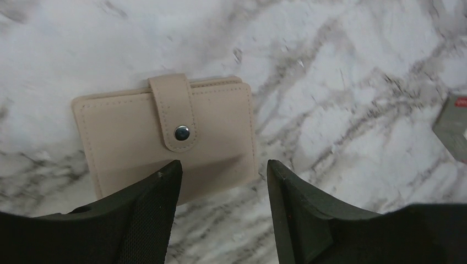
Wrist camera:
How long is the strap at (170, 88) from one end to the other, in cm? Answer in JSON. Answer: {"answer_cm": 4.8}
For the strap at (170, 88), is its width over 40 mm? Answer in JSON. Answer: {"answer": false}
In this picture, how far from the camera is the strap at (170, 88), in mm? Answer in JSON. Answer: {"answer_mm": 141}
